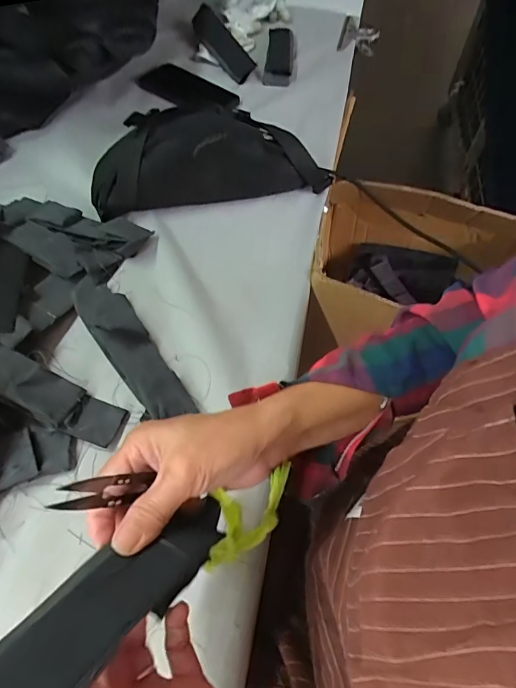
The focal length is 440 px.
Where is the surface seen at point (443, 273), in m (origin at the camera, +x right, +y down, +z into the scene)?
(0.422, -0.161, 1.002)

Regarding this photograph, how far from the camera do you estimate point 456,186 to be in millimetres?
1451

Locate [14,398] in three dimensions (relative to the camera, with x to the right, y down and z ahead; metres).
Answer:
(-0.221, 0.049, 0.398)

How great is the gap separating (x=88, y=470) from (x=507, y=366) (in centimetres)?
35.3

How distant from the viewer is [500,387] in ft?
0.705

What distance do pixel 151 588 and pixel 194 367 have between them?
259 mm

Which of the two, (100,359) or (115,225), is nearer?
(100,359)

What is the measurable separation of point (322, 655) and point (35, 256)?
48.8cm

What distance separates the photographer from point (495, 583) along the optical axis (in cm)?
17.6

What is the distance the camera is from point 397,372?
1.060 feet

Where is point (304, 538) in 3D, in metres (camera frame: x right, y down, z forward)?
(0.047, 0.195, 0.438)

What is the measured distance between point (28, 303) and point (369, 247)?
77.8 cm

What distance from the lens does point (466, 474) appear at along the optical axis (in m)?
0.181

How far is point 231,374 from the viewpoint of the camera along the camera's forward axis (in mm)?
474

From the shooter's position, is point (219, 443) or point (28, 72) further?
point (28, 72)

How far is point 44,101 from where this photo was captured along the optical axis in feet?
2.082

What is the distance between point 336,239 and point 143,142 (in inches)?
22.32

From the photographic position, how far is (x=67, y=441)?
40.8 cm

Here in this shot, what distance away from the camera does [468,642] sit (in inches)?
6.38

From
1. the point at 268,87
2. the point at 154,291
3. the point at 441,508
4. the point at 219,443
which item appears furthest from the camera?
the point at 268,87

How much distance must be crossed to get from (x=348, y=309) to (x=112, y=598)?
1.281ft

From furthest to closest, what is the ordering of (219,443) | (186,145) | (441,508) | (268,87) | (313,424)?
1. (268,87)
2. (186,145)
3. (313,424)
4. (219,443)
5. (441,508)

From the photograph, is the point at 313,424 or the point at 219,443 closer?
the point at 219,443
